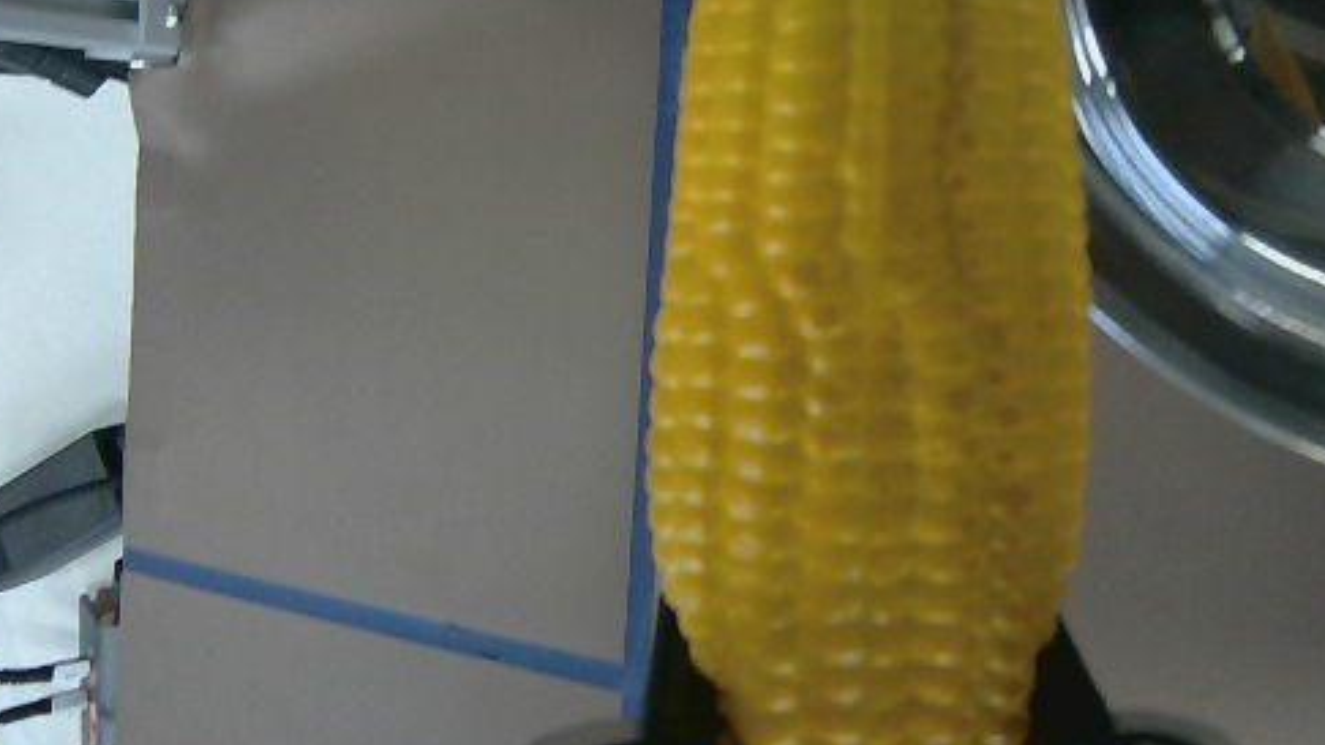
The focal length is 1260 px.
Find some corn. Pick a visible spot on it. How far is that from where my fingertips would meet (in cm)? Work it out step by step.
Where the fingertips would meet: pixel (849, 662), depth ≈ 16.0 cm
Corn: pixel (873, 342), depth ≈ 11.9 cm
Forward = object depth − fingertip depth = 11.9 − 16.0 = -4.1 cm
Right of the fingertips ≈ -0.1 cm
Down from the fingertips ≈ -4.5 cm
Straight-line distance = √(forward² + right² + down²) = √((-4.1)² + (-0.1)² + (-4.5)²) = 6.1 cm
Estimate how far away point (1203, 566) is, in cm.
36.1
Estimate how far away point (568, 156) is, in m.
0.43
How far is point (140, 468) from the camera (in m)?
0.51
